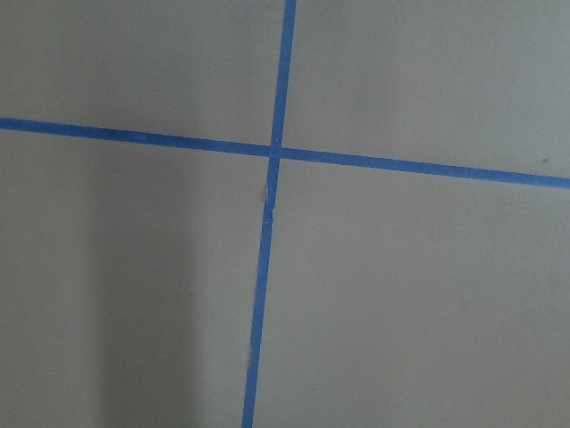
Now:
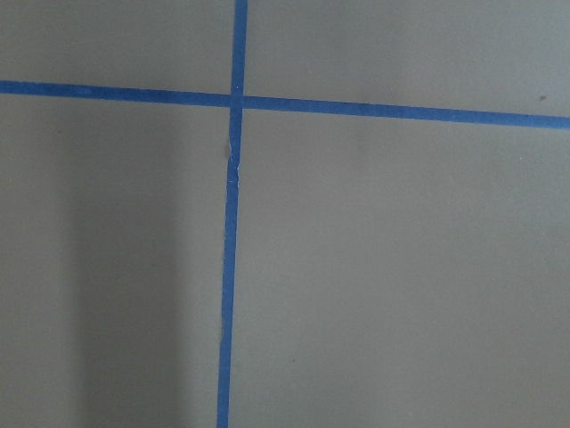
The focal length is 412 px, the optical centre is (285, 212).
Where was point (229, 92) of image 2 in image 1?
[269, 143]
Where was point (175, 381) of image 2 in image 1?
[204, 404]
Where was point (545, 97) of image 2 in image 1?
[547, 160]
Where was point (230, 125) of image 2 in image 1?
[268, 172]
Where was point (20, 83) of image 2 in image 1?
[85, 128]
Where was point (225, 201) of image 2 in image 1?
[260, 239]
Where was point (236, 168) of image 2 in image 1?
[271, 210]
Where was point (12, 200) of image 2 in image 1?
[69, 230]
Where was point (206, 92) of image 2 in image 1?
[248, 143]
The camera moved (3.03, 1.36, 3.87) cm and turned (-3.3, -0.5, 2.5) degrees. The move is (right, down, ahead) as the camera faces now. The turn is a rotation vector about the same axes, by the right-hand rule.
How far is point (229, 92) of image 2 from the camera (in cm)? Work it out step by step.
In image 1: (269, 143)
Lens distortion: small
With the camera's turn undone = (269, 143) rotated by (3.3, 0.5, -2.5) degrees = (269, 119)
Parallax in x = 269 - 229 = 40 px
Pixels from centre = 269 - 285 = -16 px
Depth = (focal length · move right - pixels from centre · move ahead) / parallax = (412 · 3.03 - (-16) · 3.87) / 40 = (1248.36 - (-61.92)) / 40 = 1310.28 / 40 = 32.8 cm
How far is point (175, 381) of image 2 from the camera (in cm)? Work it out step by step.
In image 1: (204, 404)
Lens distortion: small
With the camera's turn undone = (204, 404) rotated by (3.3, 0.5, -2.5) degrees = (217, 379)
Parallax in x = 217 - 175 = 42 px
Pixels from centre = 217 - 285 = -68 px
Depth = (focal length · move right - pixels from centre · move ahead) / parallax = (412 · 3.03 - (-68) · 3.87) / 42 = (1248.36 - (-263.16)) / 42 = 1511.52 / 42 = 36.0 cm
